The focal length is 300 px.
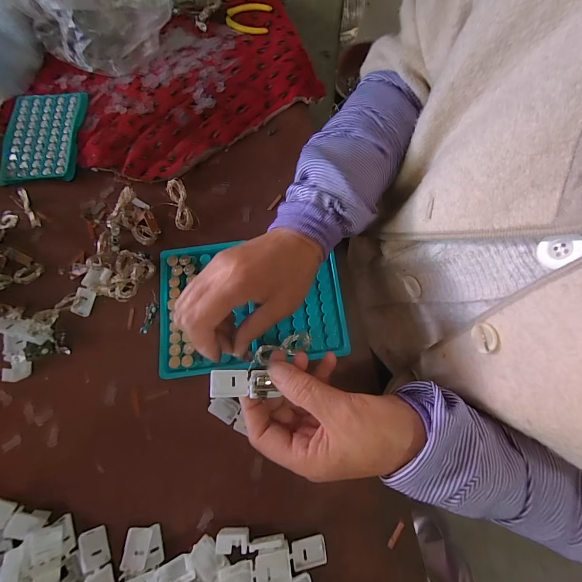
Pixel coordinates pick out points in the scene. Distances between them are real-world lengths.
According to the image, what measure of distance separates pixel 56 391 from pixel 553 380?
0.418 metres

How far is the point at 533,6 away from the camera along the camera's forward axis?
0.155 m

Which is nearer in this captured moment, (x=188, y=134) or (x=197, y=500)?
(x=197, y=500)

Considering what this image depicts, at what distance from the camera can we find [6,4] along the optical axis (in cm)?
36.3

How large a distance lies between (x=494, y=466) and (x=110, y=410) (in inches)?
12.99

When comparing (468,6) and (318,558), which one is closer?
(468,6)

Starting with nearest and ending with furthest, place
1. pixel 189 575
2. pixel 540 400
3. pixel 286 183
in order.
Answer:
pixel 540 400
pixel 189 575
pixel 286 183

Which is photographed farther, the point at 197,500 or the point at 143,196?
the point at 143,196

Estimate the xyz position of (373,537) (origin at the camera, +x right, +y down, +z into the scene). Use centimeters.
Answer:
(7.2, 21.1, 26.1)

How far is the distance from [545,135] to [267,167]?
26.8 centimetres

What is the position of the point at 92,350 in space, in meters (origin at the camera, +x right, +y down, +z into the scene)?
(-0.202, 0.060, 0.314)

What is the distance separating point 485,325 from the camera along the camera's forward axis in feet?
0.716

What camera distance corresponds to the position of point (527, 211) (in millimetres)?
180

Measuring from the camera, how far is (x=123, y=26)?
36.5 cm

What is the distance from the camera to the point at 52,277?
335mm

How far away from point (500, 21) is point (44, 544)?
50.0 cm

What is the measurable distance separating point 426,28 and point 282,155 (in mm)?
182

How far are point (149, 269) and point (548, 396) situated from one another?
35.1 cm

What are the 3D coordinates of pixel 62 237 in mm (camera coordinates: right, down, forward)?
(-270, -65, 362)

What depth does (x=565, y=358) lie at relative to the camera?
0.173m

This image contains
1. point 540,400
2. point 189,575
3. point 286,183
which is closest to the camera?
point 540,400

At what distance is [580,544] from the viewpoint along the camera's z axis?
216 mm

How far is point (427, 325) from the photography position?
0.309 m
